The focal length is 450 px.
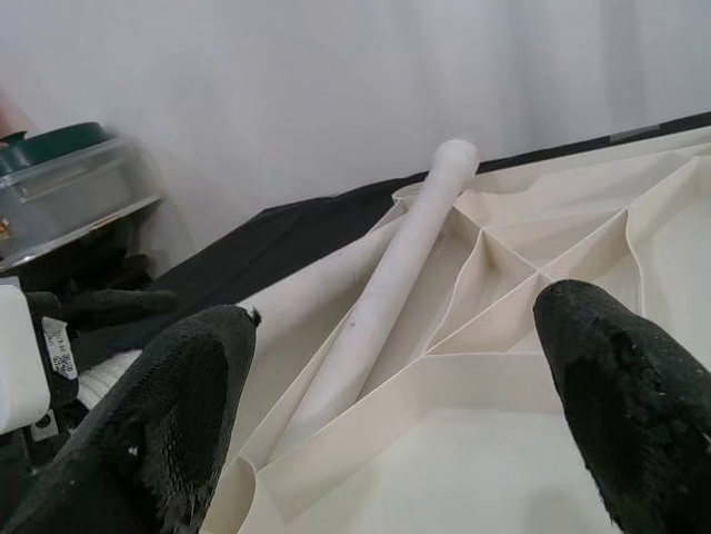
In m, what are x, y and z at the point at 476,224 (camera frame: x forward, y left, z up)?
(0.362, -0.093, 0.032)

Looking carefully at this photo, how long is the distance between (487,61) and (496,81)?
0.093ft

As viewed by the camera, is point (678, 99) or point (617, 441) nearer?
point (617, 441)

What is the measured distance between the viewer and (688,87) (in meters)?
0.52

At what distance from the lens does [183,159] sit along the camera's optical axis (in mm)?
909

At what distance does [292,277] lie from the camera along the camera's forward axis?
0.32m

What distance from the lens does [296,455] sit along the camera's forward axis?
19.7 cm

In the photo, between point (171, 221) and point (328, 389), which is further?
point (171, 221)

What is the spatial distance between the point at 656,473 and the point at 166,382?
0.07m

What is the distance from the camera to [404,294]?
0.31 m

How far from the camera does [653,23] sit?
1.659 feet

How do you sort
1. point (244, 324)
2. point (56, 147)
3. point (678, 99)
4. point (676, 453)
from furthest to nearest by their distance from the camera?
point (56, 147) > point (678, 99) > point (244, 324) > point (676, 453)

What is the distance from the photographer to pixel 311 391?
9.31 inches

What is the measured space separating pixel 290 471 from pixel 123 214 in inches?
33.93

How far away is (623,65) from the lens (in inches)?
21.05

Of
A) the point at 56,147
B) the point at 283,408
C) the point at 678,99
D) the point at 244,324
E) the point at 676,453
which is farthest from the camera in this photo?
the point at 56,147

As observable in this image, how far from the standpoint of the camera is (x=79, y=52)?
89.1 cm

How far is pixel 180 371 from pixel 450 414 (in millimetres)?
166

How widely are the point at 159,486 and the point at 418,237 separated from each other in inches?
11.82

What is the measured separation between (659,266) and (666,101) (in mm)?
396

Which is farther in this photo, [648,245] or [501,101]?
[501,101]

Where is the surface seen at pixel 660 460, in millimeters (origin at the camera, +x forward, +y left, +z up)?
(63, -42, -27)

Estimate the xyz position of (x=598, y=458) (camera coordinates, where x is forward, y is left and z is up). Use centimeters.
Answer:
(7.6, -4.0, -3.3)
